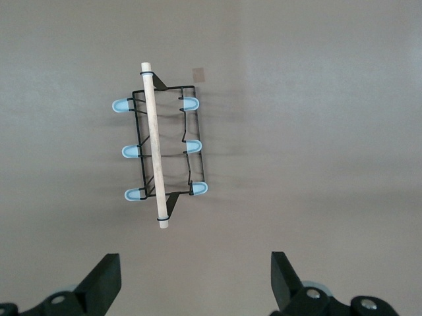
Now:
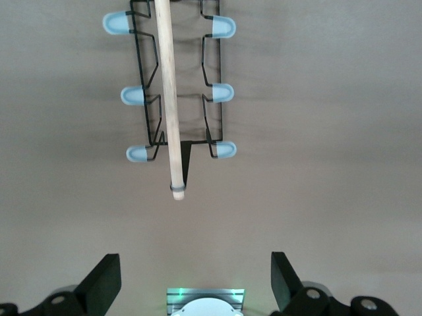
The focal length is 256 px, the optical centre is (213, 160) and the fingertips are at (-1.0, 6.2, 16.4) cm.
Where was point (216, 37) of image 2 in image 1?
[187, 110]
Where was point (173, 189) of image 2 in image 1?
[159, 220]
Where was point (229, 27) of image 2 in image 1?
[195, 103]
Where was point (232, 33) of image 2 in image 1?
[197, 106]
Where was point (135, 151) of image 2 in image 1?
[131, 192]
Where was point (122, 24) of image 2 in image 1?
[125, 105]
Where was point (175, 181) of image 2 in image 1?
[161, 213]
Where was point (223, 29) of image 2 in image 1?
[191, 104]
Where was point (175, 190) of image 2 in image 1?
[161, 221]
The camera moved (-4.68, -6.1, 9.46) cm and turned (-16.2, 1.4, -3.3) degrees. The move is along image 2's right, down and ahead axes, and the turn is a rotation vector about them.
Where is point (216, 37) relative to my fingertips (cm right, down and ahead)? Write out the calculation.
Same point in image 1: (187, 110)
Lens distortion: small
With the camera's turn undone = (187, 110) rotated by (16.2, -1.4, 3.3) degrees = (183, 26)
Parallax in x = 183 - 216 = -33 px
Pixels from centre = 183 - 213 = -30 px
Depth = (focal length × move right - pixels from centre × move ahead) / parallax = (256 × (-4.68) - (-30) × 9.46) / (-33) = (-1198.08 - (-283.8)) / (-33) = -914.28 / (-33) = 27.7 cm
Right of the camera ≈ 0.4 cm
Down from the camera ≈ -13.5 cm
Offset = (right, down, depth) - fingertips = (0.4, -13.5, 27.7) - (-1.0, 6.2, 16.4) = (1.4, -19.7, 11.3) cm
Between the fingers? no
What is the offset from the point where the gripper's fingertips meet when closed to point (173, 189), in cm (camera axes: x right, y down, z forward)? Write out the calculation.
Same point in image 1: (159, 220)
Lens distortion: small
With the camera's turn undone = (159, 220) rotated by (16.2, -1.4, 3.3) degrees = (153, 143)
Parallax in y = 143 - 189 = -46 px
Pixels from centre = 143 - 160 = -17 px
Depth = (focal length × move down - pixels from centre × move ahead) / parallax = (256 × (-6.1) - (-17) × 9.46) / (-46) = (-1561.6 - (-160.82)) / (-46) = -1400.78 / (-46) = 30.5 cm
Right of the camera = (x - centre x) × depth / focal length = (173 - 213) × 30.5 / 256 = -4.8 cm
Down from the camera = (y - centre y) × depth / focal length = (189 - 160) × 30.5 / 256 = 3.5 cm
Offset = (right, down, depth) - fingertips = (-4.8, 3.5, 30.5) - (-1.0, 6.2, 16.4) = (-3.8, -2.7, 14.1) cm
Between the fingers? no
